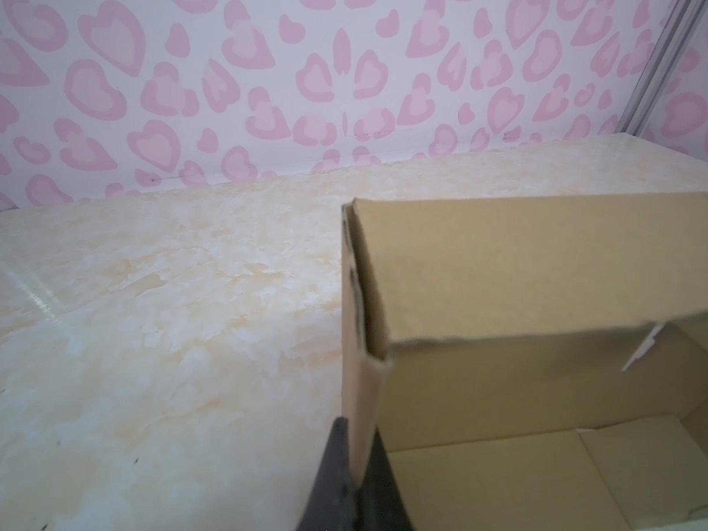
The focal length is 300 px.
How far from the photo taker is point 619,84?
579mm

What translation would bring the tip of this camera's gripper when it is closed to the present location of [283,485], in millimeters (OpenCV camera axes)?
(-41, 73, 85)

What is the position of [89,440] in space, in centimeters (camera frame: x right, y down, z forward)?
(-18.0, 11.1, 20.1)

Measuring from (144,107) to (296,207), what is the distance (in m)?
0.269

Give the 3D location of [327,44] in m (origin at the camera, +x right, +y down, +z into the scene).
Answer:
(-0.040, -0.309, 0.444)

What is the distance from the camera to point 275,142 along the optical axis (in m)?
0.506

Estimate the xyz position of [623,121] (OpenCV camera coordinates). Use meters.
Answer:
(0.562, -0.282, 0.622)

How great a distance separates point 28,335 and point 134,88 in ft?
1.097

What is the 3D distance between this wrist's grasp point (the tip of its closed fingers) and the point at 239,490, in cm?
13.1

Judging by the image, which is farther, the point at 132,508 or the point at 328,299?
the point at 328,299

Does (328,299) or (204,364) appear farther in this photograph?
(328,299)

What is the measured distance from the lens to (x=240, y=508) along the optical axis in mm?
172

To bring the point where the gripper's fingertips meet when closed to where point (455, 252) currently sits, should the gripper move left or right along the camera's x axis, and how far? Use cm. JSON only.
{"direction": "right", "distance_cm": 2.6}

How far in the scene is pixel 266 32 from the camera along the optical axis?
0.421m

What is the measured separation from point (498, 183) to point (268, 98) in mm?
378

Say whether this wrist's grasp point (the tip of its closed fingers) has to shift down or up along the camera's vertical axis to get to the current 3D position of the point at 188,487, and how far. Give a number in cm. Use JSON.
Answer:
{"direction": "down", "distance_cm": 7.5}

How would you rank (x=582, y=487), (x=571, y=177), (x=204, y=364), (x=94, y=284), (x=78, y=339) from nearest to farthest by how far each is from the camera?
(x=582, y=487), (x=204, y=364), (x=78, y=339), (x=94, y=284), (x=571, y=177)

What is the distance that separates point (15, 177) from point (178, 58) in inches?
12.27

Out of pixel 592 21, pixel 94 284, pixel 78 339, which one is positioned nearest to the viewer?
pixel 78 339

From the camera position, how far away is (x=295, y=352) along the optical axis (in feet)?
0.811

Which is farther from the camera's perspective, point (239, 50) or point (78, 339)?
point (239, 50)

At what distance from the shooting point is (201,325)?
272mm

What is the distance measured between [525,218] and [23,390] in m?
0.352

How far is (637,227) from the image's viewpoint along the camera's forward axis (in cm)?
8.8

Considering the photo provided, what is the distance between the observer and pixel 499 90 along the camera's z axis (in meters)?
0.537

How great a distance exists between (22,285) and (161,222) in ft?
0.486

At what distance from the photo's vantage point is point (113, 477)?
0.185 m
